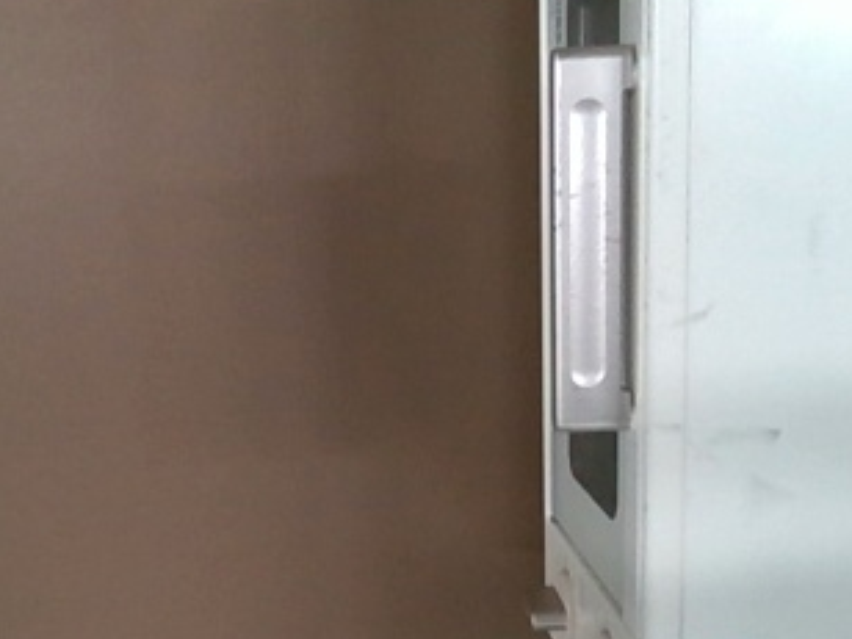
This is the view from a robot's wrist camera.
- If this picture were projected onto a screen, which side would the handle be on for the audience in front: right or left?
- Right
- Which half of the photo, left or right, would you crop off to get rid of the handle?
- Right
